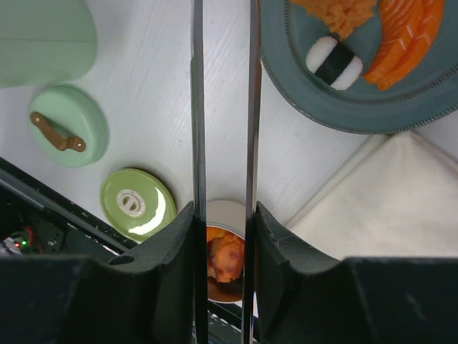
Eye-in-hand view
Could you check which is nearer to the camera, the black-and-white roll near x=331, y=61 or the lime-green lid near x=137, y=203?
The black-and-white roll is closer.

What does the black-and-white roll near x=331, y=61 measure lengthwise?
I'd guess 48 millimeters.

For this image, determine the depth of the cloth near x=393, y=208.
About 297 millimeters.

